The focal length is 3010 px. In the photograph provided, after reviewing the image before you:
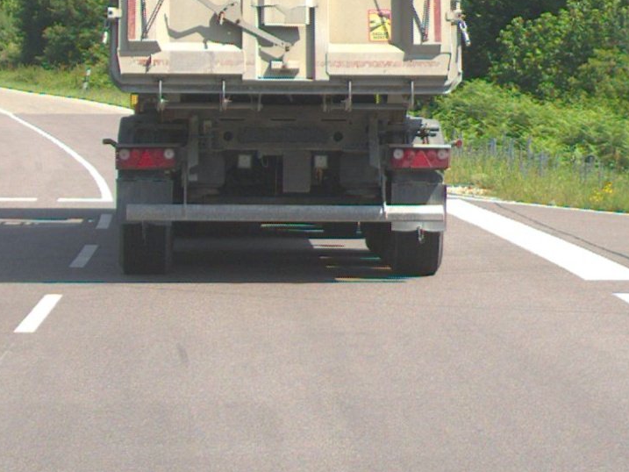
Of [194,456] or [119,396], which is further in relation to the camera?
[119,396]

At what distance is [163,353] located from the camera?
1642 cm

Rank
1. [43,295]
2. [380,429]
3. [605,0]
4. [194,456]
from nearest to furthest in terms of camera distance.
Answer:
1. [194,456]
2. [380,429]
3. [43,295]
4. [605,0]

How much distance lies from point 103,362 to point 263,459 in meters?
4.14

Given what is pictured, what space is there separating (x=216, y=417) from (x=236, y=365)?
260 centimetres

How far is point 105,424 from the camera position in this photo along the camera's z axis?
1307cm

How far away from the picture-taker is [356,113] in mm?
21404

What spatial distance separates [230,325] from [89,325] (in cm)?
86

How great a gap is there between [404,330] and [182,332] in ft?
4.29

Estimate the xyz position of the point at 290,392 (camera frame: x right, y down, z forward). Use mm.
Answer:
(-112, 742, 14429)

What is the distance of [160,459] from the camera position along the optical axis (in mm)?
11994

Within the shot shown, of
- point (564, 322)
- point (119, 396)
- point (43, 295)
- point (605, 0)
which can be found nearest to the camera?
point (119, 396)

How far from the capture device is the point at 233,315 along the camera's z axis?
62.6 ft

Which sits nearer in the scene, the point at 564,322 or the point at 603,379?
the point at 603,379

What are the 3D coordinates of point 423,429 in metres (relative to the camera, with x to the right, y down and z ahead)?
(0.47, 0.83, 12.97)

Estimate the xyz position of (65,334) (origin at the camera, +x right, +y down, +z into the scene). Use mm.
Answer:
(-1452, 574, 17613)

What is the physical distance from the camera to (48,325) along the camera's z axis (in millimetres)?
18270

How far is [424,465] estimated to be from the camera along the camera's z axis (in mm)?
11704

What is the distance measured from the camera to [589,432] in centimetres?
1277

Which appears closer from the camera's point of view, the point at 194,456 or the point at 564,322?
the point at 194,456

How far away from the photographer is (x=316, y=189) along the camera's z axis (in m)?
23.9

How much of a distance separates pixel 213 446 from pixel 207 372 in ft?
9.75

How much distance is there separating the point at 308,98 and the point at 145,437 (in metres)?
9.14
